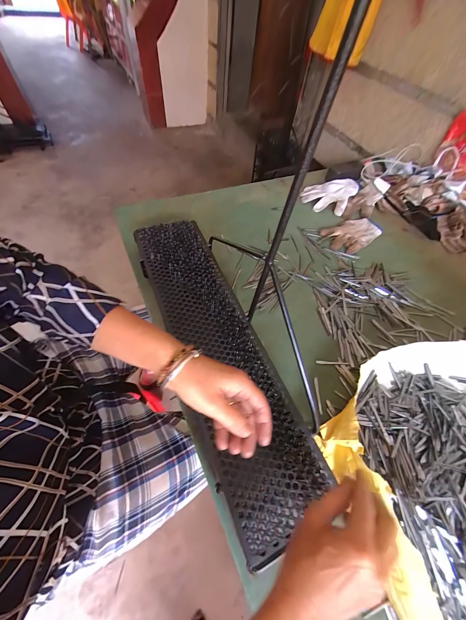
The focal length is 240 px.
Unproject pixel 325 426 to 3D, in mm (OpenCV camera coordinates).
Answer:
(148, 188, 388)

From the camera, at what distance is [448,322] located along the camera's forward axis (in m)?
0.580

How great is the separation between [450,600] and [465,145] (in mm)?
1100

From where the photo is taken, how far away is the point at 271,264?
0.324 meters

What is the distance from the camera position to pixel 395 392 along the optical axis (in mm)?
455

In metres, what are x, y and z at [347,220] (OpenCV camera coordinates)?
(0.361, -0.284, 0.762)

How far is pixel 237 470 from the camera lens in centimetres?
32.4

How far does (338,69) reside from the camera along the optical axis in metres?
0.164

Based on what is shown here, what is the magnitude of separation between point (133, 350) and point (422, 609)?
45.9 cm

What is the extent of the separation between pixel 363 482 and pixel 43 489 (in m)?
0.324

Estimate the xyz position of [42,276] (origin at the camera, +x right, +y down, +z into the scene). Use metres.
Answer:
(-0.220, -0.039, 0.280)

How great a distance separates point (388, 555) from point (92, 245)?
1.752m

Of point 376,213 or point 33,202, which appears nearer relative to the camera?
point 376,213

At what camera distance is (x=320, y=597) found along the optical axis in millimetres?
194

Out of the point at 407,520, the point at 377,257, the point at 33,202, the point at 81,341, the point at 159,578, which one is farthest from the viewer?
the point at 33,202

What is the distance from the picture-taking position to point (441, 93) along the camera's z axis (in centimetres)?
78.7

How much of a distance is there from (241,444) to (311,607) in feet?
0.419

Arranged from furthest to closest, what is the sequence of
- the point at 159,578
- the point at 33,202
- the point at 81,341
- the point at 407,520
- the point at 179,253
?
1. the point at 33,202
2. the point at 159,578
3. the point at 179,253
4. the point at 407,520
5. the point at 81,341

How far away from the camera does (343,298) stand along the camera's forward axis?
1.939 ft

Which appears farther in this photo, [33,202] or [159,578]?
[33,202]

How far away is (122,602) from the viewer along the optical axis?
2.315 ft

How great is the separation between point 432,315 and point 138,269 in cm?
72.3

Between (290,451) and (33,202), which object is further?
(33,202)
